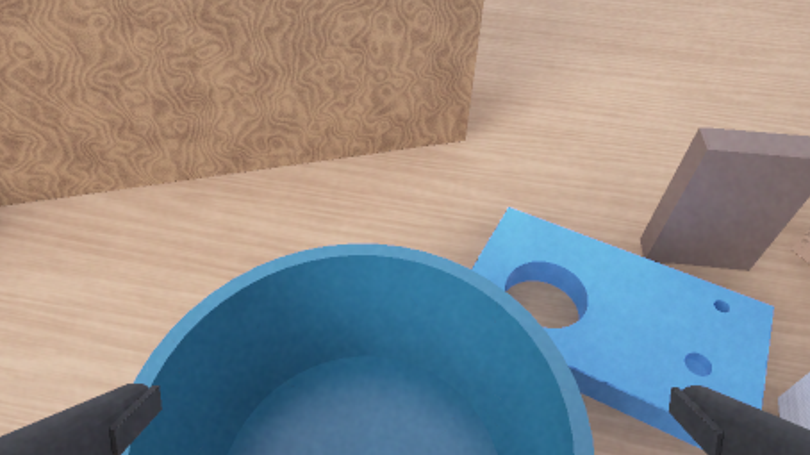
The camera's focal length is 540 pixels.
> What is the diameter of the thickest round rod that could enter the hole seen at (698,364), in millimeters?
About 9 mm
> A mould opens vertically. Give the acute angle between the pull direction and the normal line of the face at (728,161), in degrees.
About 90°
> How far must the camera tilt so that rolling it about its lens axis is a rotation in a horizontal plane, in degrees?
About 43°
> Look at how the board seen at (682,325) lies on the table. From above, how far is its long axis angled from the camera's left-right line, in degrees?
About 29°
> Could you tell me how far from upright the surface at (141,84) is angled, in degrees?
About 0°
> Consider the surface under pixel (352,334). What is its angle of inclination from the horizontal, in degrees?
About 75°
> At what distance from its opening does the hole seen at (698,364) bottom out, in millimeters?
About 4 mm
